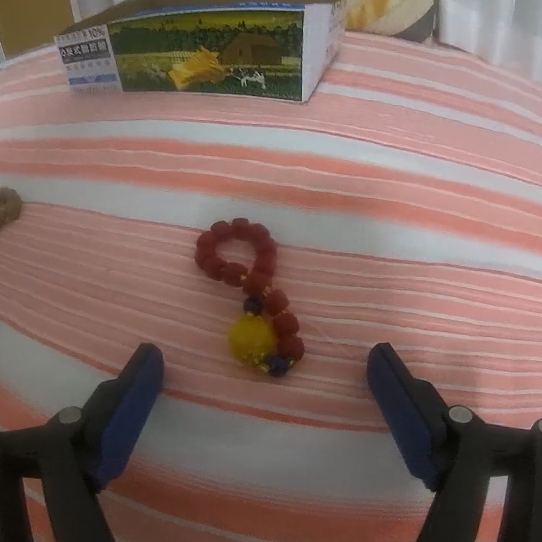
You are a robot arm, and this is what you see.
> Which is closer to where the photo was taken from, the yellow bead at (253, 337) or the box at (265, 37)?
yellow bead
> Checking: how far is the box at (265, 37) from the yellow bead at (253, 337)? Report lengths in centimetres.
22
